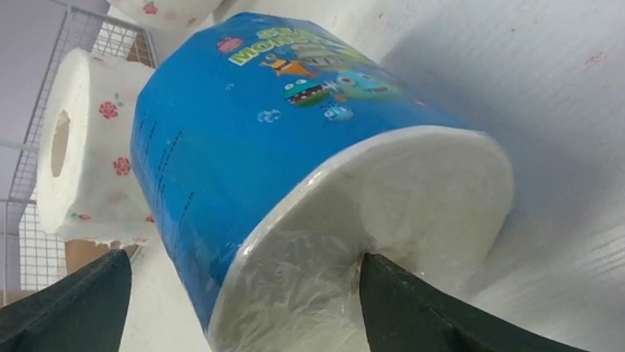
1. Would a student be correct in claiming the camera is closer to the white roll at x=92, y=202 than to the blue-wrapped paper towel roll at x=305, y=168?
no
2. If someone meant to list the blue-wrapped paper towel roll at x=305, y=168 and the white roll at x=92, y=202 from right to left but mistakenly went left to right, which would they name first, the white roll at x=92, y=202 or the blue-wrapped paper towel roll at x=305, y=168?
the white roll
3. Suppose a light puff of air blows the white roll at x=92, y=202 slightly toward the camera's left. Do the white roll at x=92, y=202 and the blue-wrapped paper towel roll at x=305, y=168 end up further apart or closer together?
further apart
